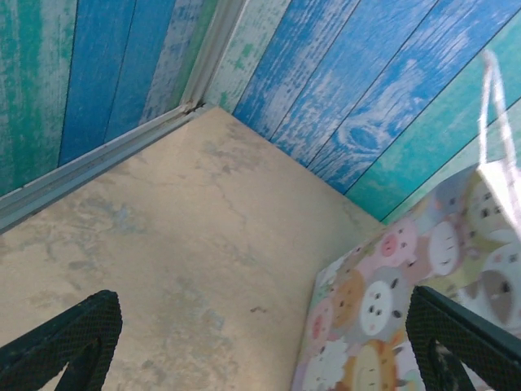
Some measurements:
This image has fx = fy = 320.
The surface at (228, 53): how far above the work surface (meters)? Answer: Around 0.094 m
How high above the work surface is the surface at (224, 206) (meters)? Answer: Around 0.000 m
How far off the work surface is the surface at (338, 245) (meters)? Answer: Around 0.000 m
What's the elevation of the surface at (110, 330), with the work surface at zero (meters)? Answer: Around 0.226 m
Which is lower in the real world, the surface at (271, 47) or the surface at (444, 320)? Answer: The surface at (271, 47)
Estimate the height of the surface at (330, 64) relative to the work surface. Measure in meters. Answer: Around 0.182 m
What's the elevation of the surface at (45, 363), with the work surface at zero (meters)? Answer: Around 0.244 m
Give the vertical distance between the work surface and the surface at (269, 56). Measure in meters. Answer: Around 0.134 m
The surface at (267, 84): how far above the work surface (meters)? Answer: Around 0.088 m
